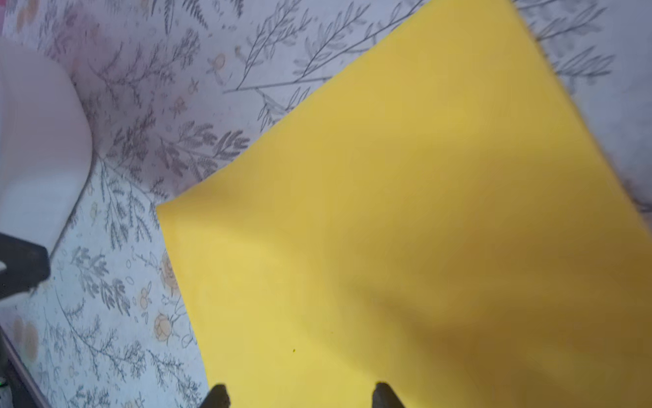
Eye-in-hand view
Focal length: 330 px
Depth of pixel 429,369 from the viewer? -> approximately 12.3 centimetres
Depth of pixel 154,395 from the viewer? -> approximately 20.8 centimetres
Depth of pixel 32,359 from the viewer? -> approximately 31.2 centimetres
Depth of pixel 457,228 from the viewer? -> approximately 12.2 centimetres
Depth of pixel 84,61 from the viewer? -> approximately 29.1 centimetres
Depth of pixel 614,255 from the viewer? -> approximately 10.2 centimetres
